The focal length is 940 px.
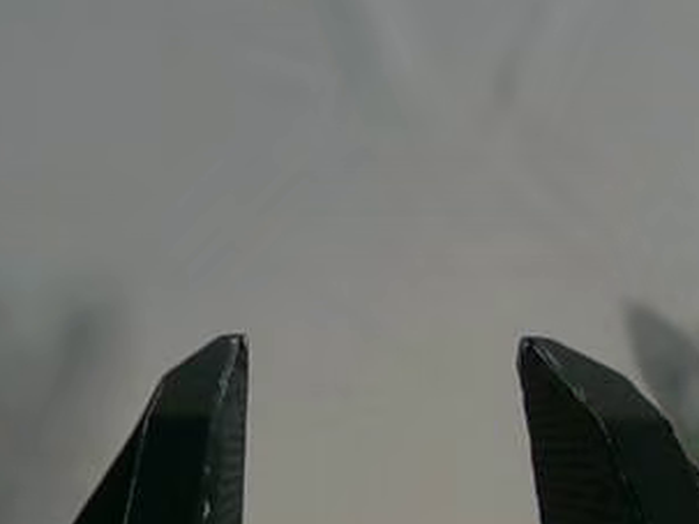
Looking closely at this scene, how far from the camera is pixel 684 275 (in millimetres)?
345

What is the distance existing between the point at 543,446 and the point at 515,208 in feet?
0.848

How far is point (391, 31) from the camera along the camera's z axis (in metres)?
0.396

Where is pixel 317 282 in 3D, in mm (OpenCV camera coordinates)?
(-12, 8, 333)

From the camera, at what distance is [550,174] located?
0.365m

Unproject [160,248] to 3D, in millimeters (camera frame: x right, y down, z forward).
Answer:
(-68, -5, 336)

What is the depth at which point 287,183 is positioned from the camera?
13.94 inches

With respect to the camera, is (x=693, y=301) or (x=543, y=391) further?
(x=693, y=301)

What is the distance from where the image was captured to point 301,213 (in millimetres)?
347

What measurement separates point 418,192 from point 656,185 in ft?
0.302

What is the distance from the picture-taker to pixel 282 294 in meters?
0.330

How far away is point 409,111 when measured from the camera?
0.375m

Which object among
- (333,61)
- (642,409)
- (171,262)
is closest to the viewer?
(642,409)

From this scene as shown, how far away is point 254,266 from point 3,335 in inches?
3.51

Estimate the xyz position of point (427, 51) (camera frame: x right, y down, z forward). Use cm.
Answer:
(3.2, -8.7, 39.2)

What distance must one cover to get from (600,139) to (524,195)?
0.143 ft

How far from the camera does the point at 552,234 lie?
35.1cm

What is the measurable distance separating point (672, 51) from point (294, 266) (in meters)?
0.193

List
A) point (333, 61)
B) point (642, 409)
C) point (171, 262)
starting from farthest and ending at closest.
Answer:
point (333, 61) → point (171, 262) → point (642, 409)

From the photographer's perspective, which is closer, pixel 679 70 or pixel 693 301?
pixel 693 301

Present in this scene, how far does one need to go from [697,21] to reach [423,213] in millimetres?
165

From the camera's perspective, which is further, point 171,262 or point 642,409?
point 171,262

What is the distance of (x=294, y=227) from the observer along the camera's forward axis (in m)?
0.344
